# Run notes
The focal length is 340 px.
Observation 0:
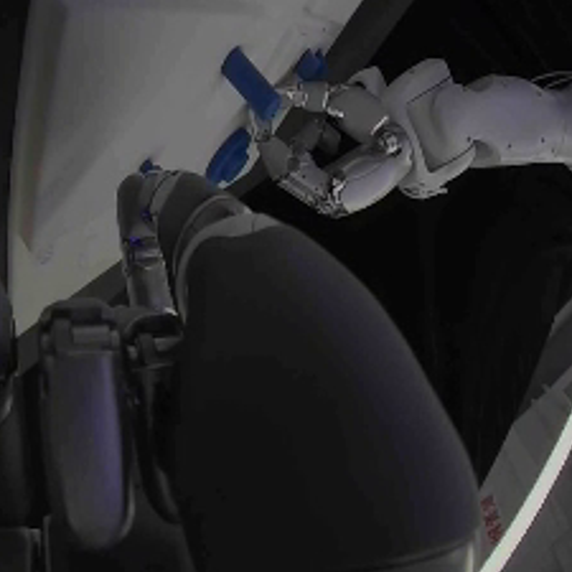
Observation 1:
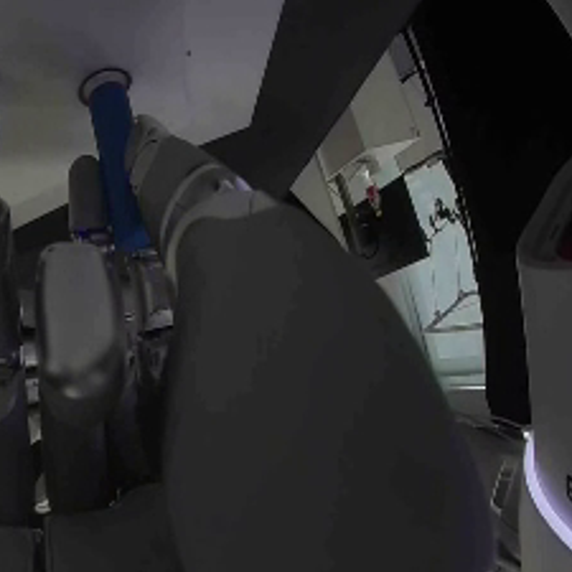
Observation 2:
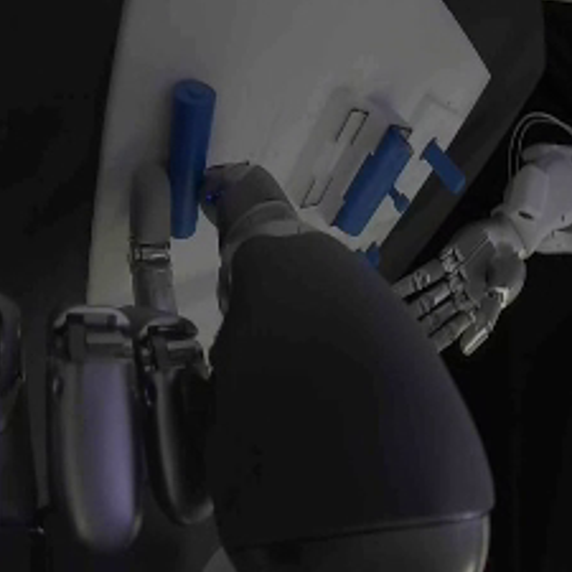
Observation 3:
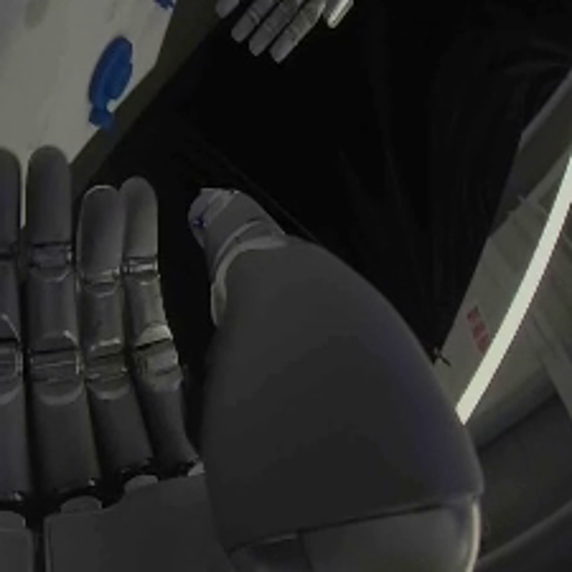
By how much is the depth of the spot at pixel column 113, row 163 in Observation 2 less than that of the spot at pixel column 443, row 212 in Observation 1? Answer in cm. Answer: 318.7 cm
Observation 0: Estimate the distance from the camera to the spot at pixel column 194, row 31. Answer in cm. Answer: 13.2 cm
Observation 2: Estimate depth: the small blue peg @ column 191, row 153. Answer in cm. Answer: 10.5 cm
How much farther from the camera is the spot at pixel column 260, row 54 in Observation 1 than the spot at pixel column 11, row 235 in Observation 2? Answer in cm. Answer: 6.4 cm
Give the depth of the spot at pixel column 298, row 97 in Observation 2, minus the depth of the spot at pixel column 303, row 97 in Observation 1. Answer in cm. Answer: -8.7 cm
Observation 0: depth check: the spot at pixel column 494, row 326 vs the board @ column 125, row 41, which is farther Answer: The spot at pixel column 494, row 326
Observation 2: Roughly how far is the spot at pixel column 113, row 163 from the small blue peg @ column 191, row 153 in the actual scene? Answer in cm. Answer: 2.8 cm
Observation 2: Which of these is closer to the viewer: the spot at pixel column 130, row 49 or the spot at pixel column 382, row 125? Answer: The spot at pixel column 130, row 49
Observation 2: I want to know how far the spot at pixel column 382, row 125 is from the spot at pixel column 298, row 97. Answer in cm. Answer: 6.0 cm
